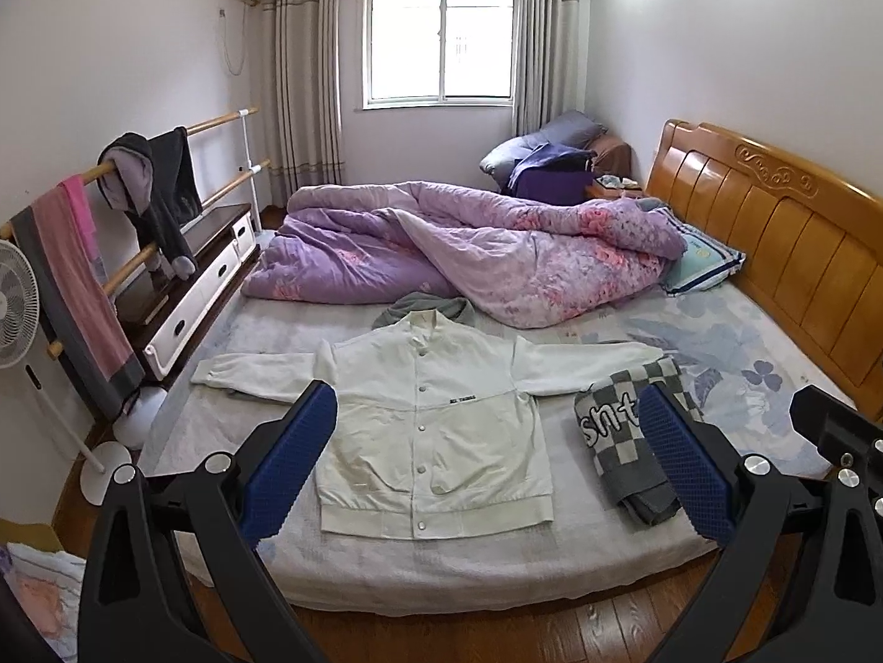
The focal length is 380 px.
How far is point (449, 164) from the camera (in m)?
4.098
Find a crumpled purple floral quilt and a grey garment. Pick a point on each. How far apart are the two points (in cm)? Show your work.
Crumpled purple floral quilt: at (488, 250), depth: about 135.9 cm
Grey garment: at (426, 306), depth: about 128.1 cm
Gap in the image plane: about 28.5 cm
Depth gap = 135.9 - 128.1 = 7.8 cm
Total distance = sqrt(gap in the image plane^2 + depth gap^2) = sqrt(28.5^2 + 7.8^2) = 29.5 cm
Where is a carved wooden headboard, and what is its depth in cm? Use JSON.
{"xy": [798, 225], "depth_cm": 121.4}
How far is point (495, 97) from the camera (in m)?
3.902
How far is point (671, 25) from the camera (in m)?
2.159
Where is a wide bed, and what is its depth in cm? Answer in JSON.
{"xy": [426, 573], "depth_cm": 58.2}
